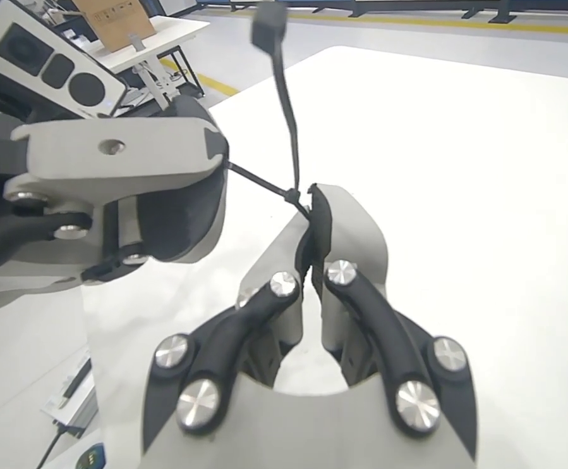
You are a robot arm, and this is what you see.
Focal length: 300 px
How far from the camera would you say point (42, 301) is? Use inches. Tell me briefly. In this image, the depth of point (42, 301) is roughly 55.0 inches.
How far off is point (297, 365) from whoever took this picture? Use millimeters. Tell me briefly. Point (297, 365) is at a depth of 207 millimeters.
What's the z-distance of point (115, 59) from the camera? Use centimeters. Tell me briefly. The depth of point (115, 59) is 122.0 centimeters.
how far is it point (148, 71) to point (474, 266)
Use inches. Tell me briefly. The real-world distance between point (148, 71) and point (474, 266) is approximately 64.3 inches.
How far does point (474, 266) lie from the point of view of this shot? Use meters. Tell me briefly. Point (474, 266) appears at a camera distance of 0.205 meters.
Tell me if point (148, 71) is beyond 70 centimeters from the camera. yes
